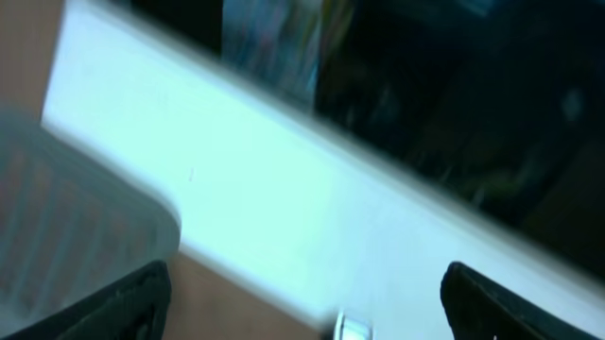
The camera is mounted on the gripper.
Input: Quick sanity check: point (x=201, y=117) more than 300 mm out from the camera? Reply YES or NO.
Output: YES
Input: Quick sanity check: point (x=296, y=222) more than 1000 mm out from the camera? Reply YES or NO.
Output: NO
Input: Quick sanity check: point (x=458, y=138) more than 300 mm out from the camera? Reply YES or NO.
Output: YES
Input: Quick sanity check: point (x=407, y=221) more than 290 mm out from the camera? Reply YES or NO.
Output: YES
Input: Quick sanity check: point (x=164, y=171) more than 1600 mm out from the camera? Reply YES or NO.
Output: NO
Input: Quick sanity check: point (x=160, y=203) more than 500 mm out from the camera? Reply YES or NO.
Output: NO
